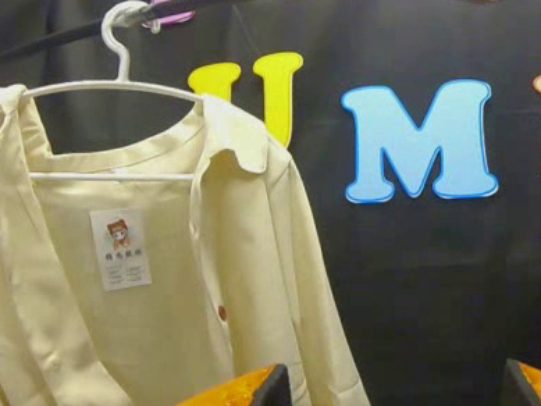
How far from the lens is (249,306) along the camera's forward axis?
426 mm

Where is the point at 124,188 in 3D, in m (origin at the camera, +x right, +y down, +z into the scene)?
(-0.139, -0.014, 0.403)

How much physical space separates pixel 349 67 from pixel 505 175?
0.445 m

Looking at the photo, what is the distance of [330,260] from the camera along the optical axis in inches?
37.56

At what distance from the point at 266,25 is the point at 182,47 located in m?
0.219

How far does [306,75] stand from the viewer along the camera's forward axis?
3.146ft

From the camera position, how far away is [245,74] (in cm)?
99.6

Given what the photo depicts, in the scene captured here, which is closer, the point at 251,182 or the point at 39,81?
the point at 251,182

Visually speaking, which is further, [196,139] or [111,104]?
[111,104]

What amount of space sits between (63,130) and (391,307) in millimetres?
971

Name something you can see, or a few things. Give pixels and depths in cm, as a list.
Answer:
- shirt [130, 282]: 41.1 cm

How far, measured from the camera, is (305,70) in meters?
0.959

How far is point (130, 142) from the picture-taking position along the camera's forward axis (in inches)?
41.82

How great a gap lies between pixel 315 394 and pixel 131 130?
84.0cm

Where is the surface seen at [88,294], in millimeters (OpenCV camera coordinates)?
(-180, 97, 394)

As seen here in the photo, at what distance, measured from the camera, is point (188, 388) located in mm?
429

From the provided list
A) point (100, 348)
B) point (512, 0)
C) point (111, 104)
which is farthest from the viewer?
point (111, 104)

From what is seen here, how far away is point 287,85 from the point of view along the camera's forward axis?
0.967 metres
